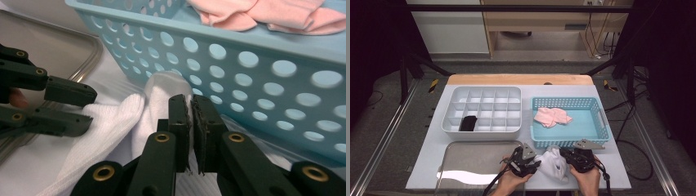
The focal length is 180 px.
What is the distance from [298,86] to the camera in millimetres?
78

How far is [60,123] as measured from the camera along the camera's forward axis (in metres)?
0.131

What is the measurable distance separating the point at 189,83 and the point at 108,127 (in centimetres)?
7.4

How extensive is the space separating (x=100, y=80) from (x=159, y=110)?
10.9 cm

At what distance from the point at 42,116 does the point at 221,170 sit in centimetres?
12.3

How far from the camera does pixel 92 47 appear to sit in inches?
8.63

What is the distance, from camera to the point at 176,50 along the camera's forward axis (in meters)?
0.103

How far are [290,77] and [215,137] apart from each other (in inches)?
1.63

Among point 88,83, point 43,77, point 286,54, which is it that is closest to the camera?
point 286,54

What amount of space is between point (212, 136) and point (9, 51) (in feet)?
0.567

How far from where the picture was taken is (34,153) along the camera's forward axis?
15.2 cm

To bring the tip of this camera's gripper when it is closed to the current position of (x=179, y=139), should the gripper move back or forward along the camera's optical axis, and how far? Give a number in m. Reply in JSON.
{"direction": "back", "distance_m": 0.034}

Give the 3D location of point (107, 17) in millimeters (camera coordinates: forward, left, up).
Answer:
(110, 40, 51)

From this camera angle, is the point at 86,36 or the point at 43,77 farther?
the point at 86,36

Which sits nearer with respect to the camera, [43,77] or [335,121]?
[335,121]

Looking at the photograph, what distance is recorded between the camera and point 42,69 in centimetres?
14.8

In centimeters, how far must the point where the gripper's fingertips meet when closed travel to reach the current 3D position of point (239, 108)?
3.6

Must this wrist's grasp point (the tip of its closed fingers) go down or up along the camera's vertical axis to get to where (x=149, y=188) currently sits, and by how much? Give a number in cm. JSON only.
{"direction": "down", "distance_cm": 1.7}

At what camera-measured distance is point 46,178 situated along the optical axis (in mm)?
138

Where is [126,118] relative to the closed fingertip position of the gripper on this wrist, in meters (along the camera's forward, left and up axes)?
(0.021, 0.043, -0.006)

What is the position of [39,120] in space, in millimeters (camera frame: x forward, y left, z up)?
(124, 93, -15)

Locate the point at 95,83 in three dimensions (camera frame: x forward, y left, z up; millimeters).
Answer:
(189, 82, 17)

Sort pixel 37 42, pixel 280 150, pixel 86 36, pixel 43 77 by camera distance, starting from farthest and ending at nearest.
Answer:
pixel 37 42 > pixel 86 36 > pixel 43 77 > pixel 280 150

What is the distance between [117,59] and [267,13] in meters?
0.157

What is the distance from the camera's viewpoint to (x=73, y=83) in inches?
6.19

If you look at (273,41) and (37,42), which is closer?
(273,41)

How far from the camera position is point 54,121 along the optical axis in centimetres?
12.7
